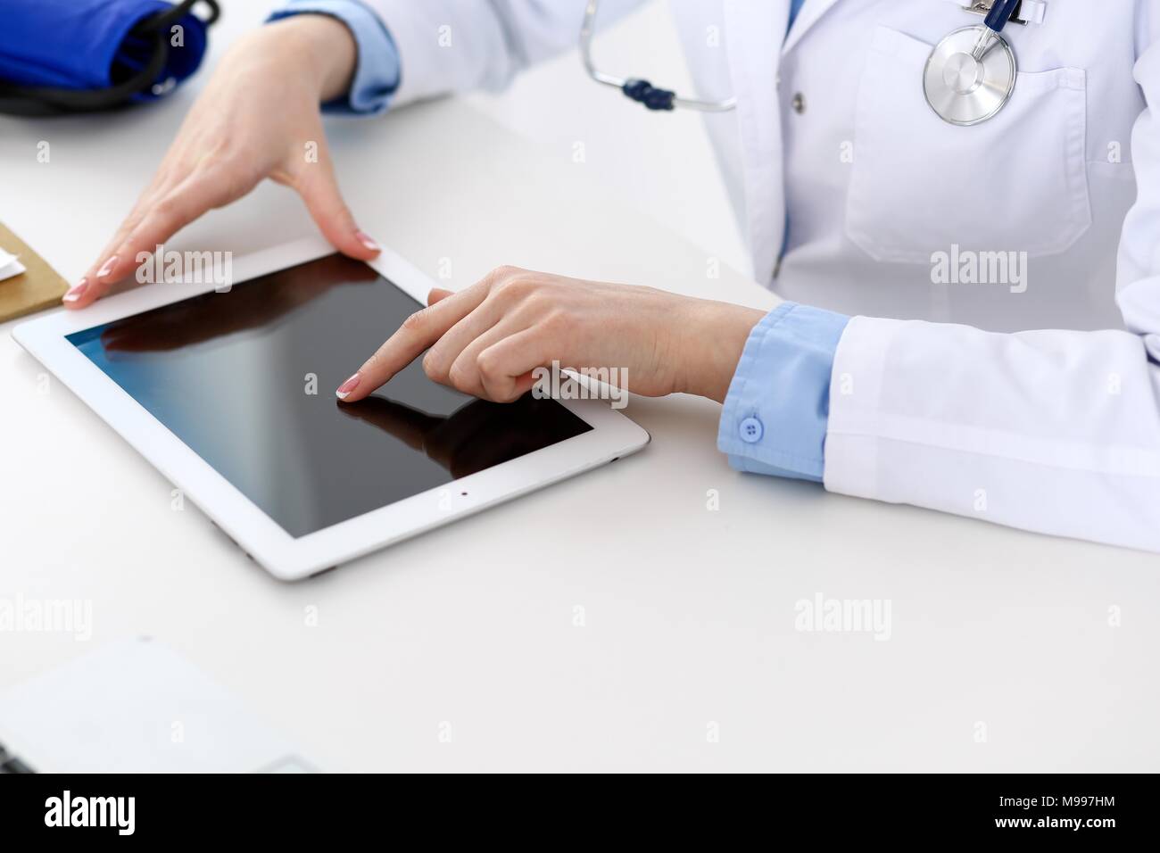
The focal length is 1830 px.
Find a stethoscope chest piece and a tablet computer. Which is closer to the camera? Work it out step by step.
Stethoscope chest piece: at (969, 77), depth ≈ 90.9 cm
Tablet computer: at (291, 419), depth ≈ 80.4 cm
Compare the depths: 80.4 < 90.9
Answer: tablet computer
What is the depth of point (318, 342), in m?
0.86
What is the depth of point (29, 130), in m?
1.06
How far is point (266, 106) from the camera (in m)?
0.98
